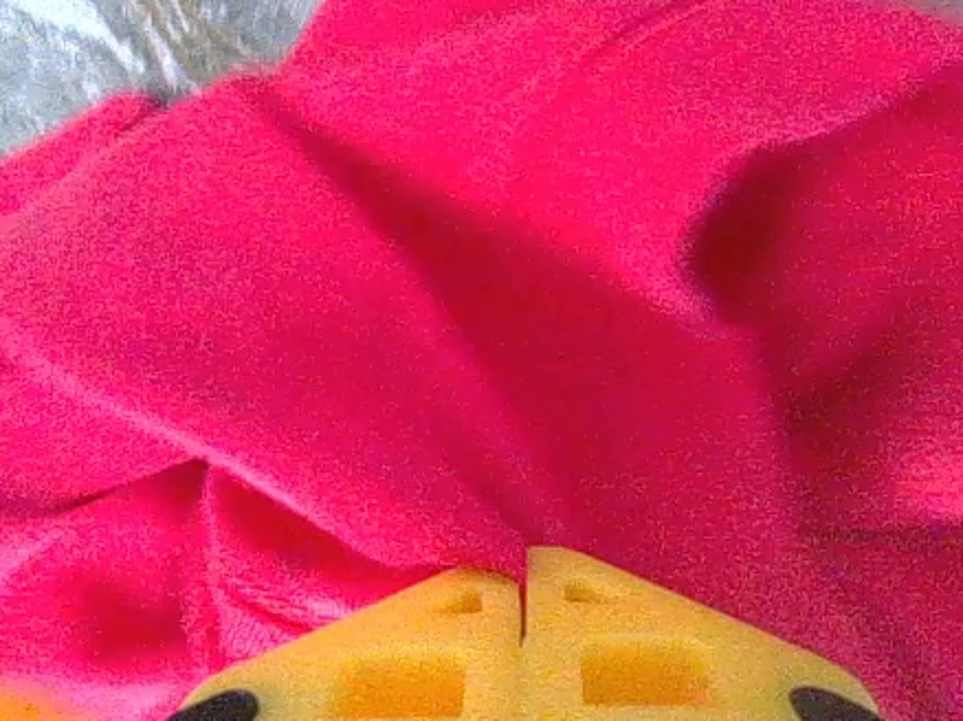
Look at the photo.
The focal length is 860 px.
lateral correction for the red cloth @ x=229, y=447:
left by 0.034 meters
forward TCP travel left to the red cloth:
0.013 meters
wrist cam up-down from the gripper's centerline to the red cloth:
up by 0.010 meters
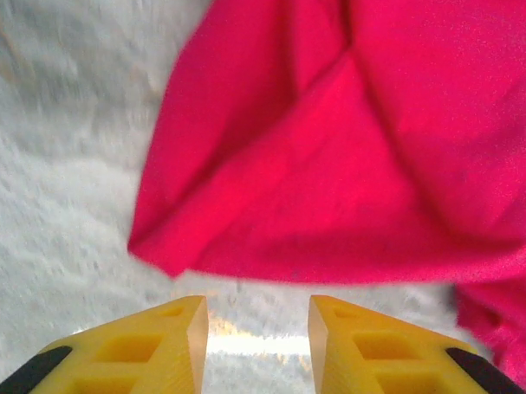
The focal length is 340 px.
lateral correction for the crinkled grey table cover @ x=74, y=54:
left by 0.098 meters
forward TCP travel left to the crinkled grey table cover:
0.123 meters
wrist cam up-down from the gripper's centerline to the red cloth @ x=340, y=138:
up by 0.013 meters
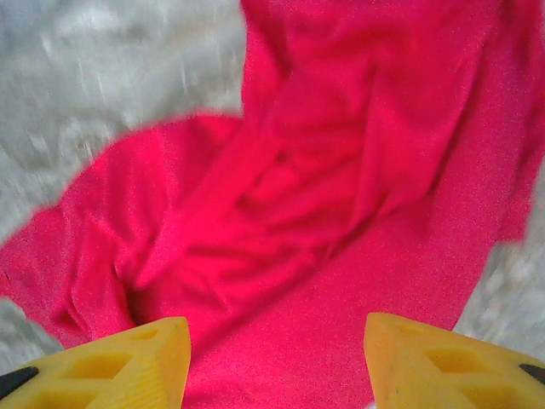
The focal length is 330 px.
lateral correction for the crinkled grey table cover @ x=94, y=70:
left by 0.182 meters
forward TCP travel left to the red fabric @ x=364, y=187:
0.132 meters
wrist cam up-down from the gripper's centerline to the crinkled grey table cover:
up by 0.053 meters
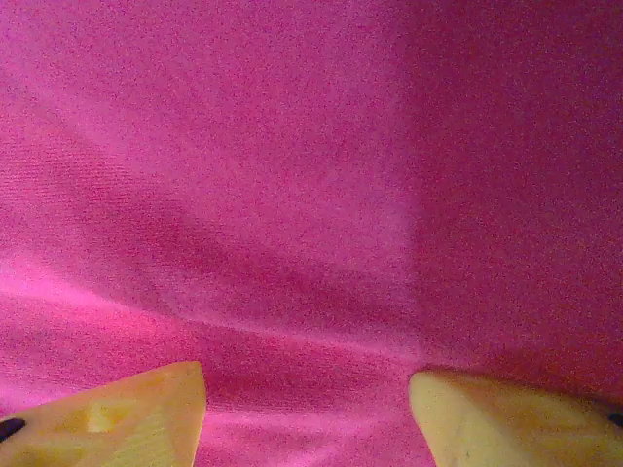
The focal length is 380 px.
wrist cam up-down from the gripper's centerline to the red cloth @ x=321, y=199:
up by 0.048 meters
